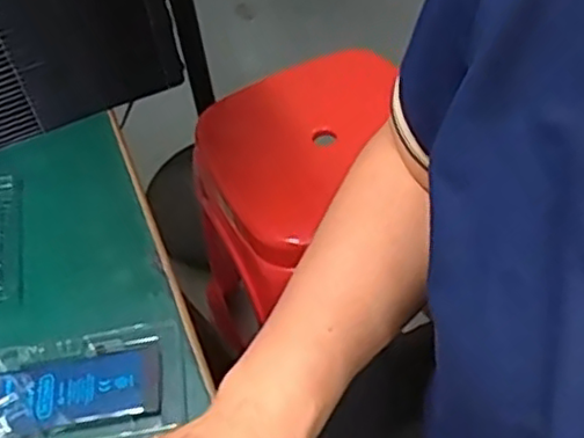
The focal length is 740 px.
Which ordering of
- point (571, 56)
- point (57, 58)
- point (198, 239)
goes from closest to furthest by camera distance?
point (571, 56)
point (57, 58)
point (198, 239)

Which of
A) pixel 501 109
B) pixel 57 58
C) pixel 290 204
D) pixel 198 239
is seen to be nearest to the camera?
pixel 501 109

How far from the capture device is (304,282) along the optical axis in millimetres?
414

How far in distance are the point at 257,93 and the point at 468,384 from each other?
2.302 ft

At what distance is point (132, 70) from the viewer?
1.969 feet

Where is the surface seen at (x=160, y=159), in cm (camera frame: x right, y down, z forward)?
(-27.3, -12.4, 153.1)

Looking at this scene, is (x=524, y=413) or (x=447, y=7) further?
(x=447, y=7)

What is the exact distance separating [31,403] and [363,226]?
0.219 m

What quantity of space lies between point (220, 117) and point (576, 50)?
0.710 m

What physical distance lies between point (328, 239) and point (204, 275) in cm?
99.8

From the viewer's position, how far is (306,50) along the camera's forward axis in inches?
89.92

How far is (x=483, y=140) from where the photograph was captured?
0.279 m

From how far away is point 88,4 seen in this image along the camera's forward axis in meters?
0.548

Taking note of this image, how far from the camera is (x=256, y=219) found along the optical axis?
863 millimetres

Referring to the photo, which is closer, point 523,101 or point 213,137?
point 523,101

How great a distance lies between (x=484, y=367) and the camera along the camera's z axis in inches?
11.55

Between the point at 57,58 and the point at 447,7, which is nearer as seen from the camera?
the point at 447,7

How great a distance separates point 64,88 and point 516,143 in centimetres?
41.8

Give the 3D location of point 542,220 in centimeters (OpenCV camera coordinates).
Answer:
(8.7, 0.1, 25.8)

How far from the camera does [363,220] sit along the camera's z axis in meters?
0.424

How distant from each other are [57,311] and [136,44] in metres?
0.227

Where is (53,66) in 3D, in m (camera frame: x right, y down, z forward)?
(-0.184, -0.118, 0.568)

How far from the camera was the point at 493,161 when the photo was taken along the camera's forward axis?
0.909 feet
